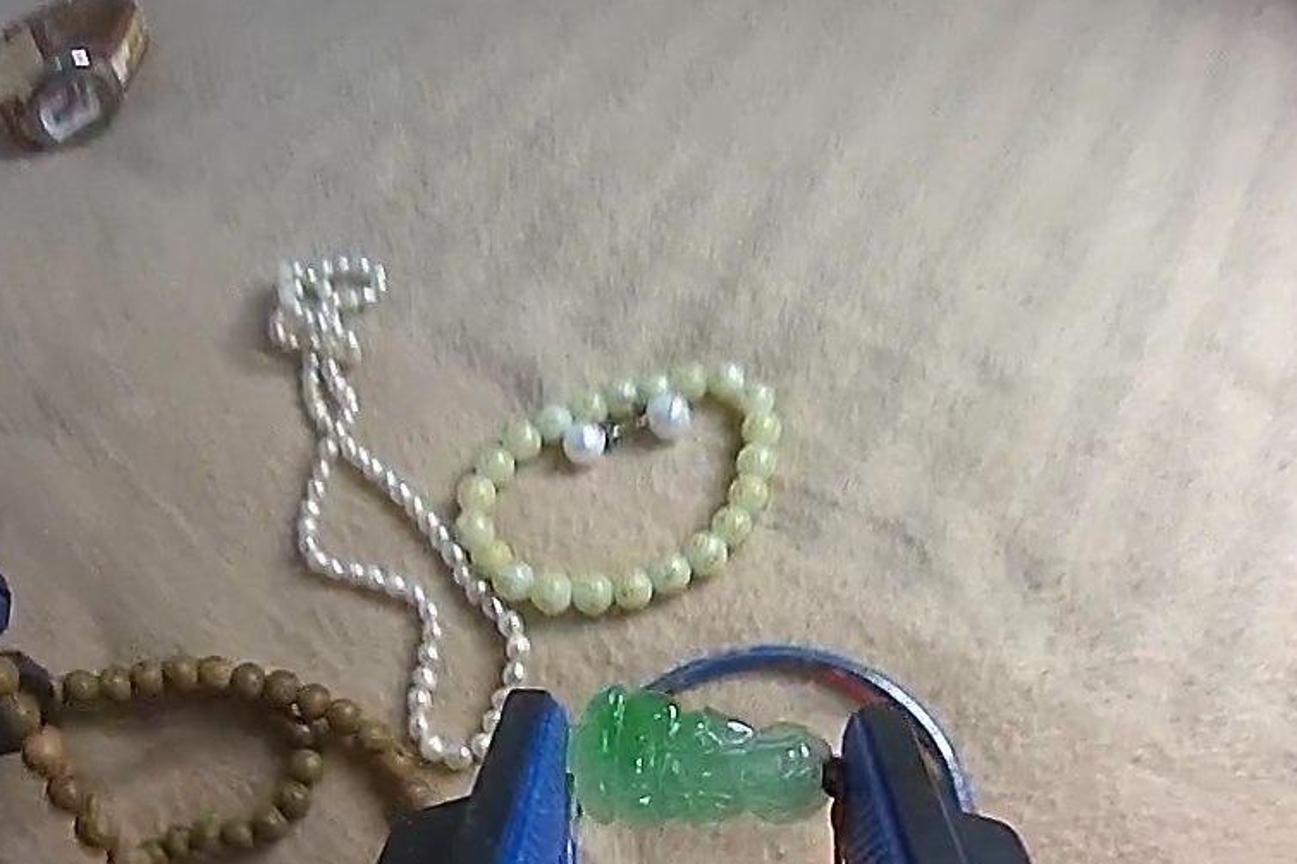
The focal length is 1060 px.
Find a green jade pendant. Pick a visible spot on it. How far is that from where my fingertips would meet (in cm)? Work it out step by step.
Where the fingertips would meet: pixel (699, 738), depth ≈ 12.9 cm
Green jade pendant: pixel (639, 754), depth ≈ 11.7 cm
Forward = object depth - fingertip depth = 11.7 - 12.9 = -1.2 cm
Right of the fingertips ≈ -0.7 cm
Down from the fingertips ≈ -0.2 cm
Distance = √(forward² + right² + down²) = √((-1.2)² + (-0.7)² + (-0.2)²) = 1.4 cm
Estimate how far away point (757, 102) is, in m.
0.266
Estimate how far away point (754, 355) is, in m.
0.225
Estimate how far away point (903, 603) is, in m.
0.195
